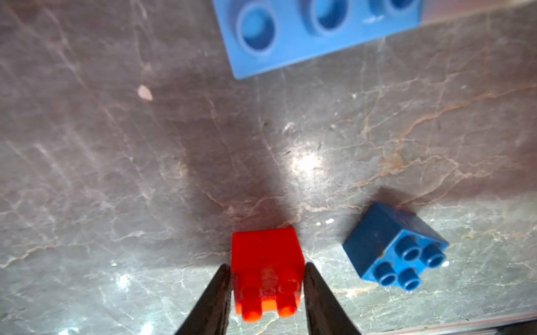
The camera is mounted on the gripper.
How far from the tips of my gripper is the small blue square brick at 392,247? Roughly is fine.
6 centimeters
